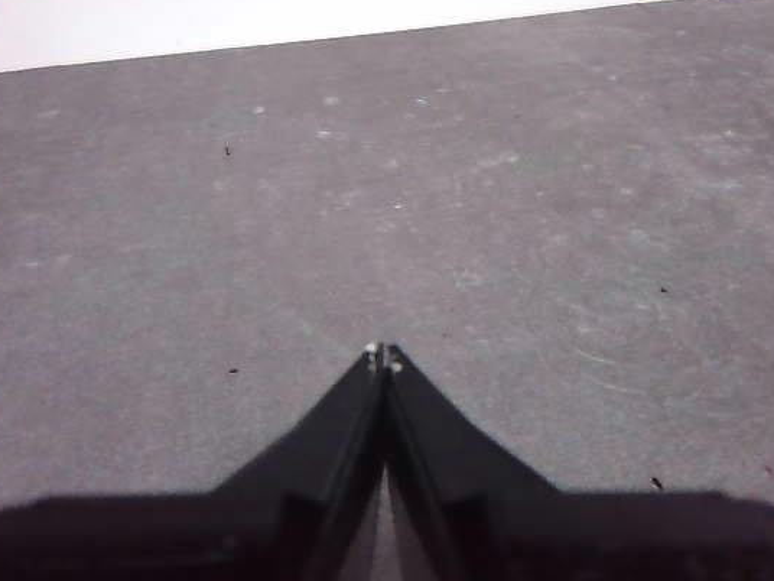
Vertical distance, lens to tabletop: 21.8 centimeters
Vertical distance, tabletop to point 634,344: 0.0 centimeters
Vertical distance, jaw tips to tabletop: 12.4 centimeters
